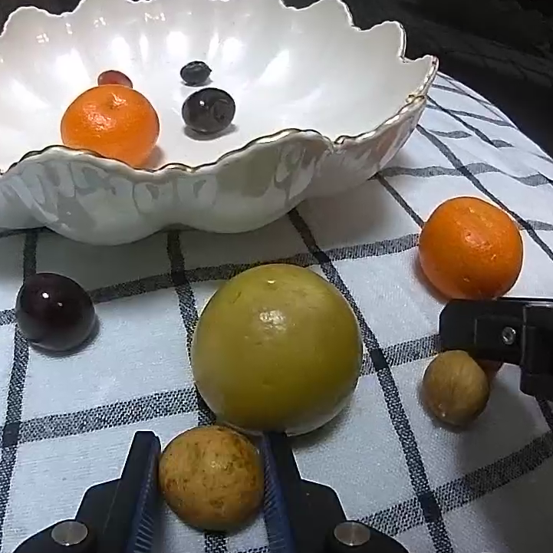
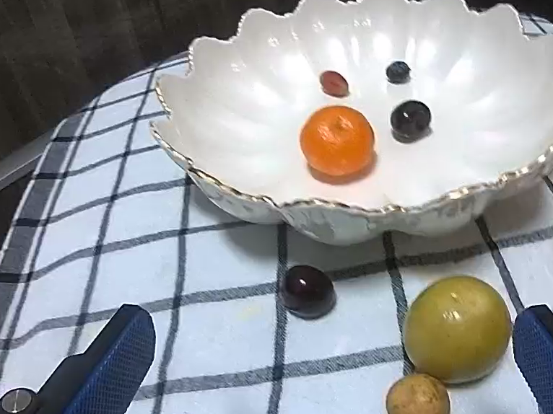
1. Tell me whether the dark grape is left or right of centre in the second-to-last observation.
Left.
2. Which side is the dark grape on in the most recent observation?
Right.
